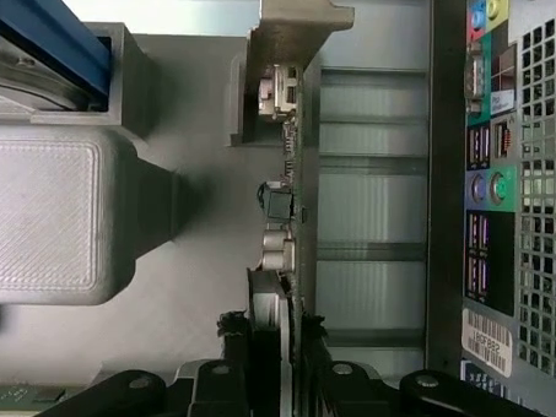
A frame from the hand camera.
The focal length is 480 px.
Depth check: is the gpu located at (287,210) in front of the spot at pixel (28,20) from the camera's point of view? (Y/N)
N
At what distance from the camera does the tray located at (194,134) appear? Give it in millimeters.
211mm
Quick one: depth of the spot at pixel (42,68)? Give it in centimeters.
12.7cm
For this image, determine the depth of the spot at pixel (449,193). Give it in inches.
8.2in
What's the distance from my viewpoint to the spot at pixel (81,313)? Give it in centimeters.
20.9cm
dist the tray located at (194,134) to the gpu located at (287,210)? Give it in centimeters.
8.3cm
